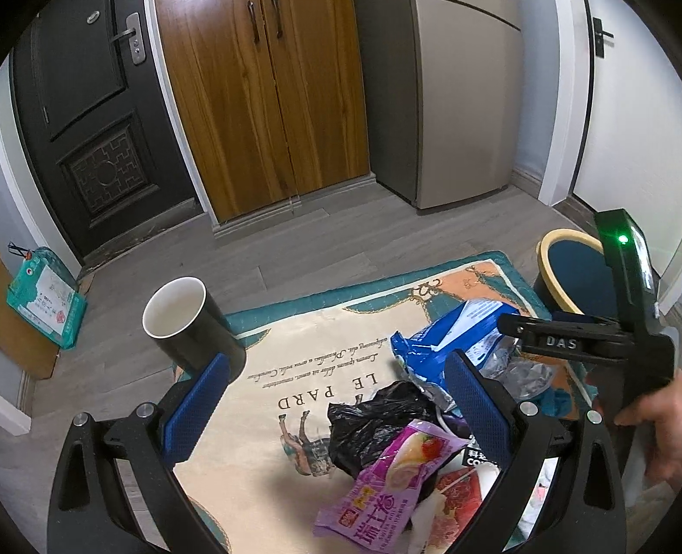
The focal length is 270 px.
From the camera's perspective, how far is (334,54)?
0.619m

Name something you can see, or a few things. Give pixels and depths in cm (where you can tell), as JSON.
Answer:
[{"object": "red packet", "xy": [457, 496], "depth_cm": 12.6}, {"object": "green parcel", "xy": [46, 301]}, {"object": "black plastic bag", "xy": [374, 418], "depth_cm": 19.8}, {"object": "black door", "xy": [79, 127]}, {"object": "wooden cabinet", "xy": [262, 105], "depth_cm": 64.8}, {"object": "grey fridge", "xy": [461, 101], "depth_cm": 63.5}]

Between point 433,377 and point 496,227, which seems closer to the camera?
point 433,377

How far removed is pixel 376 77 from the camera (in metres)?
0.708

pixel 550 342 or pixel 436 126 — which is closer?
pixel 550 342

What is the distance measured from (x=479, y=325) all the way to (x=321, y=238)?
661 mm

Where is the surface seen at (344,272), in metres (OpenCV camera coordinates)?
(0.009, -0.013, 0.729)

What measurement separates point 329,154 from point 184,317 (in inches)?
30.54

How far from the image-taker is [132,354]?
58.2 cm

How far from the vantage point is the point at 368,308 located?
1.124 feet

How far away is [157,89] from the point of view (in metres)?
0.752

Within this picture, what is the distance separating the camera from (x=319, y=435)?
0.771 feet

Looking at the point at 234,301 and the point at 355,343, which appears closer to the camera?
the point at 355,343

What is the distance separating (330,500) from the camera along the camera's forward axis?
18.4 cm

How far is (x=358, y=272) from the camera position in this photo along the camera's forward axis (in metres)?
0.724

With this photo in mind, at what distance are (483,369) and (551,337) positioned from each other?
0.088 meters

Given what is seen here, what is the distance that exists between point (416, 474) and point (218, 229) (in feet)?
2.967

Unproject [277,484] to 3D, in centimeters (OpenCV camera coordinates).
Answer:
(-6.1, 20.1, 19.7)
